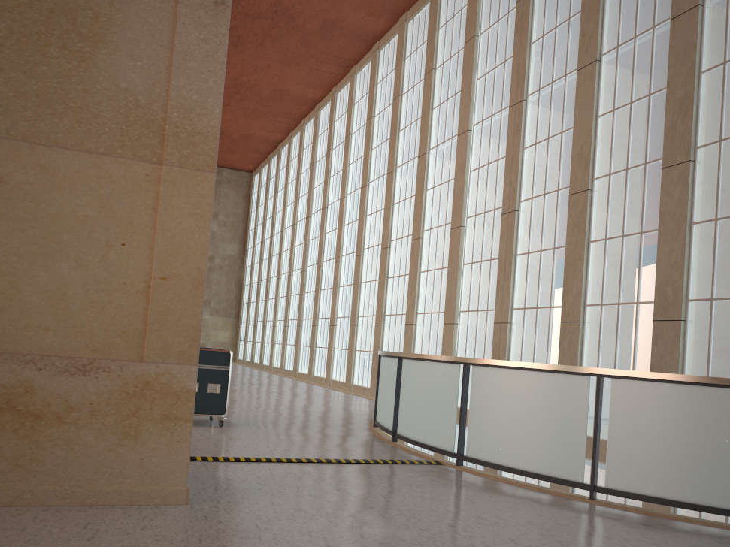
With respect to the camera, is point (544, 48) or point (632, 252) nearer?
point (632, 252)

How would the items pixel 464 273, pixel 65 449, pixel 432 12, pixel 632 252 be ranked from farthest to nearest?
pixel 432 12
pixel 464 273
pixel 632 252
pixel 65 449

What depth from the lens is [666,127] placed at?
611 inches

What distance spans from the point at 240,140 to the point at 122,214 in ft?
156

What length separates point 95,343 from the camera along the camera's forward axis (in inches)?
262

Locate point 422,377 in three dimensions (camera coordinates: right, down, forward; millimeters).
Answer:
(1026, 1870, 11849)

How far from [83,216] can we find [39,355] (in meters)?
1.44

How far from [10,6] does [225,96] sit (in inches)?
1516

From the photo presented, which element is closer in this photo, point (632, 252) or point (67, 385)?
point (67, 385)

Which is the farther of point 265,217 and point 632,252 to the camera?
point 265,217

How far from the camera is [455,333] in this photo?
77.2 ft

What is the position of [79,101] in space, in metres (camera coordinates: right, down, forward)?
(-2.87, -1.73, 6.81)

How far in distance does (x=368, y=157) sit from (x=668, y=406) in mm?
26859

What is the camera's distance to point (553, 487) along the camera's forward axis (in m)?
17.4

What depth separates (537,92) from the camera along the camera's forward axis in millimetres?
20826

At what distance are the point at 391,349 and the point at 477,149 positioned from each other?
949 centimetres

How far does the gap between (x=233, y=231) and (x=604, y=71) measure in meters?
47.2

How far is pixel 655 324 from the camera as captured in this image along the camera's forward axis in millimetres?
14962

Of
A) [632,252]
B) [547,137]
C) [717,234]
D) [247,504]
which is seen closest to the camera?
[247,504]

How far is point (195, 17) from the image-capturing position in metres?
7.28

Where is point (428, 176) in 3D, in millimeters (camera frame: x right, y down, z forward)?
(2590, -3928, 27301)

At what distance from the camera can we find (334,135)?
1578 inches

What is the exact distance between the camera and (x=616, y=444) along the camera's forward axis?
8576mm
